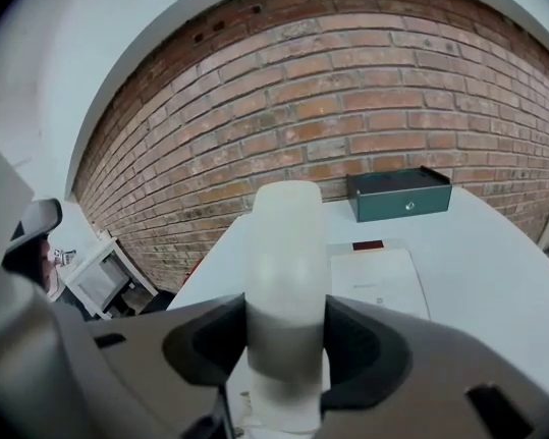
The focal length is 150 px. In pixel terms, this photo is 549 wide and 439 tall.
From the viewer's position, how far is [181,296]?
0.282 meters

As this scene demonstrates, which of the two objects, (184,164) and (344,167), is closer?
(344,167)

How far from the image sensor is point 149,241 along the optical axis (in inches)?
35.23

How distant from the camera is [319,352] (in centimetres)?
7.2

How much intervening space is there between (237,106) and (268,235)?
46.7 cm

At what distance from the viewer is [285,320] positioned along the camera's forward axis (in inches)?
2.75

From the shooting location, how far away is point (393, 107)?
0.283m

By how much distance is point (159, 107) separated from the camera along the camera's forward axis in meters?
0.428

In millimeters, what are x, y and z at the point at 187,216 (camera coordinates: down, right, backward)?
(-14, -396, -661)

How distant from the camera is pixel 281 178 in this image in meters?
0.469

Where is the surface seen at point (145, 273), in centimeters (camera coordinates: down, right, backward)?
(51.4, -125.7, -121.5)

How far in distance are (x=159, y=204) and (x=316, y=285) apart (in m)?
0.853

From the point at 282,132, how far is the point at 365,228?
13.08 inches

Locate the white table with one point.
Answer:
[486,287]

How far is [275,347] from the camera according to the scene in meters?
0.069

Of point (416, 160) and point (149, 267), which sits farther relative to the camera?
point (149, 267)

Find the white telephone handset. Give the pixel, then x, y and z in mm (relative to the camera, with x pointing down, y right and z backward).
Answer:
(286, 257), at (19, 6, -74)

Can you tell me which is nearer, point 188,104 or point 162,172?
point 188,104

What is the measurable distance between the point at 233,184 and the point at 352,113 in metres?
0.424
